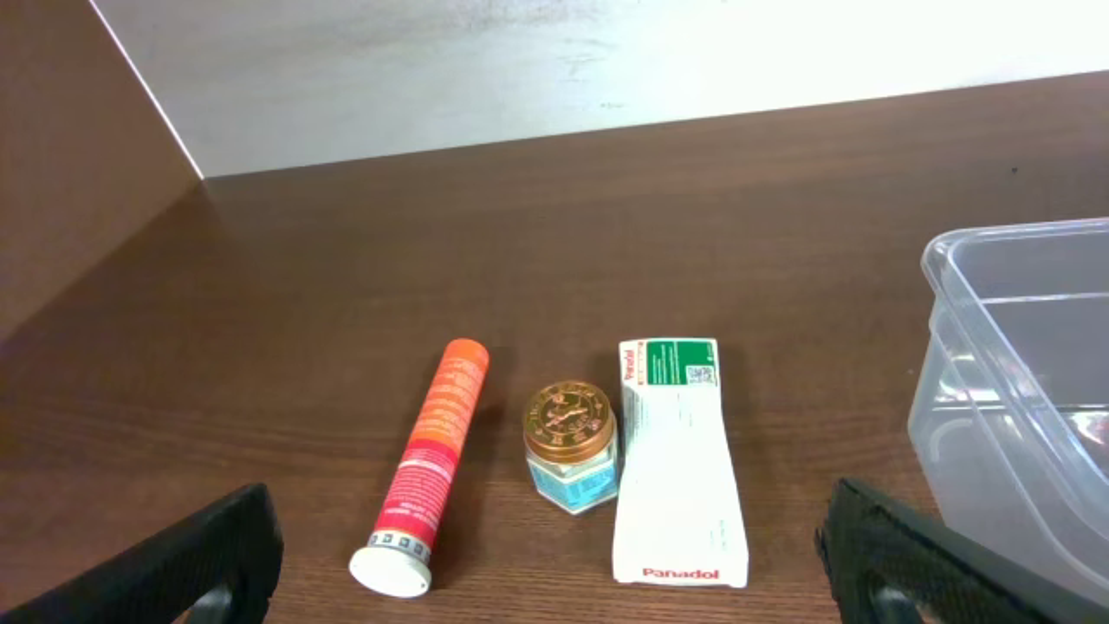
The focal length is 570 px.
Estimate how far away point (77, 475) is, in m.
0.337
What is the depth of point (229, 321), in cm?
44.0
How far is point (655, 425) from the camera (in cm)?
25.9
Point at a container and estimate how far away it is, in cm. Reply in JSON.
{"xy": [572, 444], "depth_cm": 23.5}
